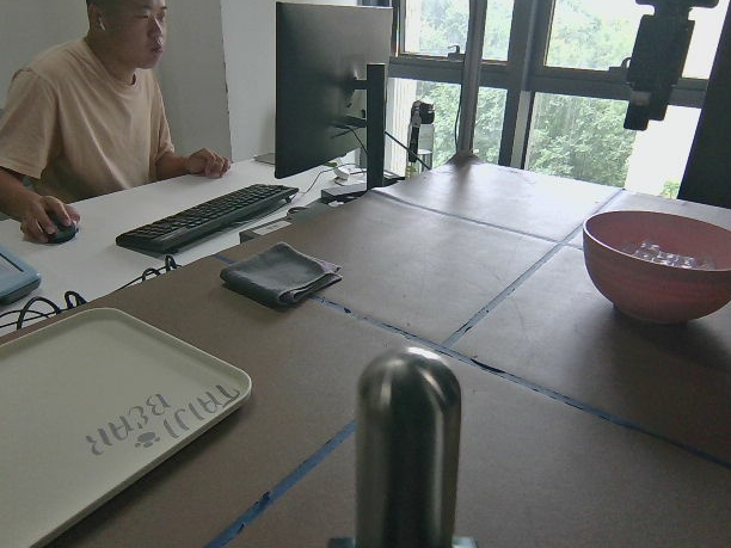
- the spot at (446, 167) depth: 1322 millimeters.
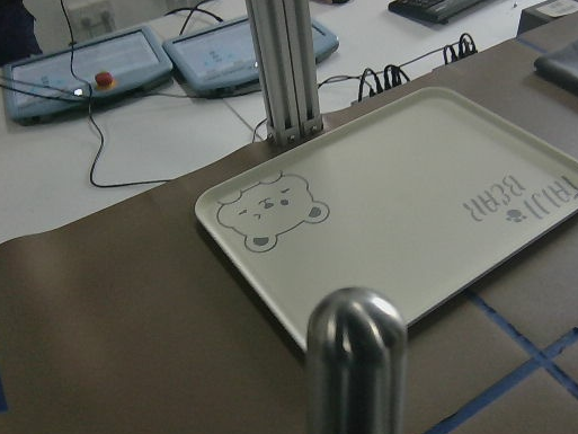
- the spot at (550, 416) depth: 390 millimeters.
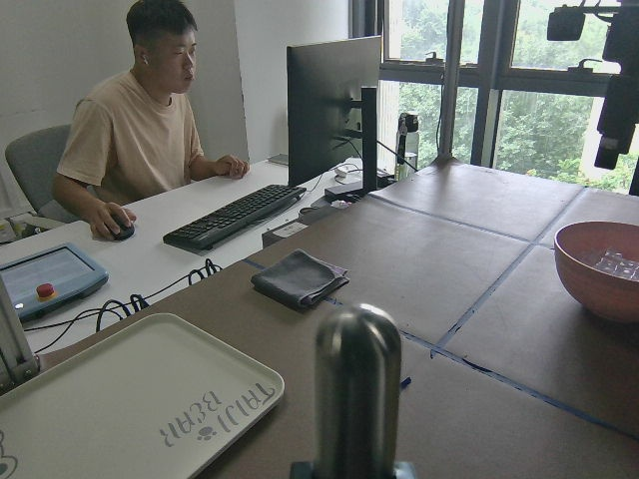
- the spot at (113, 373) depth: 594 millimeters.
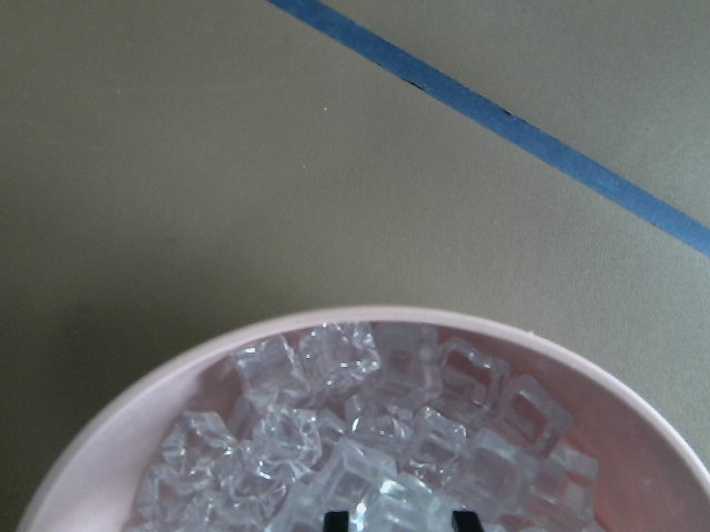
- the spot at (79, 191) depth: 216 millimeters.
